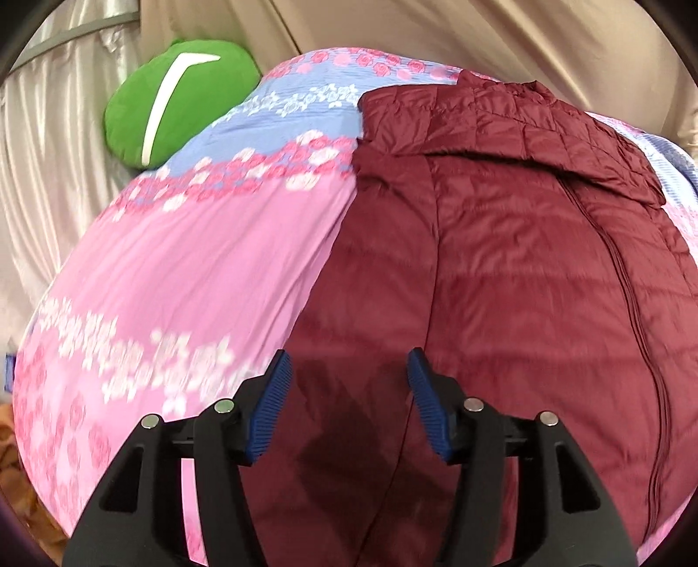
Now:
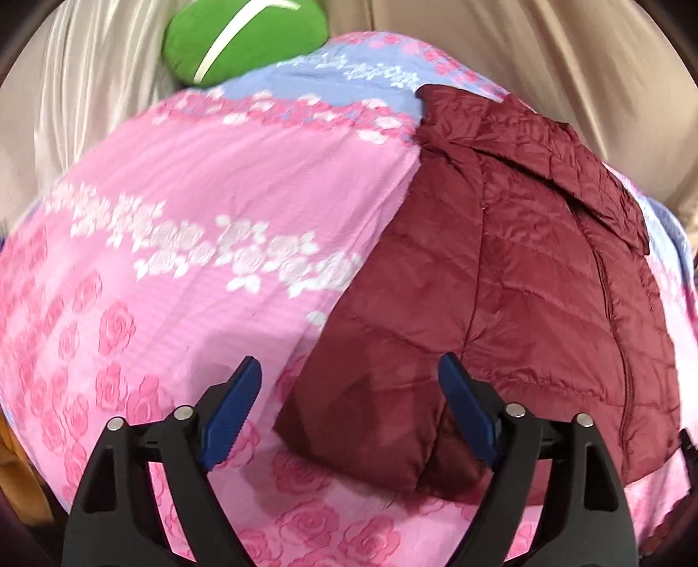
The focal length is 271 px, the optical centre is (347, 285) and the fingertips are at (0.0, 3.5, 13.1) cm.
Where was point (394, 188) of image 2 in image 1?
[318, 247]
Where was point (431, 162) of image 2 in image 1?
[362, 196]
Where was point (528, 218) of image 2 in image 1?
[503, 229]
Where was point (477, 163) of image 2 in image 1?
[429, 173]
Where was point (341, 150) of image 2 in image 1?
[266, 213]
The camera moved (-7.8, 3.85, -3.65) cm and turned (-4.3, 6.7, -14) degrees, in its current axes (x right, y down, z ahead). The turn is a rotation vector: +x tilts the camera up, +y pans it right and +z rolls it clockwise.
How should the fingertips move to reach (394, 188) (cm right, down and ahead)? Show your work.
In image 1: (318, 247)
Lens distortion: small
Without the rotation = (318, 247) rotated by (4.3, -6.7, 14) degrees = (298, 215)
Disparity in x = 298 - 394 = -96 px
Pixels from centre = 298 - 347 = -49 px
Depth = (focal length * move right - pixels from centre * move ahead) / disparity = (271 * (-7.8) - (-49) * (-3.65)) / (-96) = (-2113.8 - 178.85) / (-96) = -2292.65 / (-96) = 23.9 cm
Right of the camera ~ 4.4 cm
Down from the camera ~ -9.0 cm
From the fingertips = (right, down, depth) - fingertips = (4.4, -9.0, 23.9) - (0.0, 3.5, 13.1) = (4.4, -12.5, 10.8) cm
Between the fingers? no
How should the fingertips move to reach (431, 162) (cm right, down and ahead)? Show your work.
In image 1: (362, 196)
Lens distortion: too large to triangulate
Depth ~ 25.1 cm
Right of the camera ~ 8.8 cm
Down from the camera ~ -12.8 cm
From the fingertips = (right, down, depth) - fingertips = (8.8, -12.8, 25.1) - (0.0, 3.5, 13.1) = (8.8, -16.3, 12.0) cm
Between the fingers? no
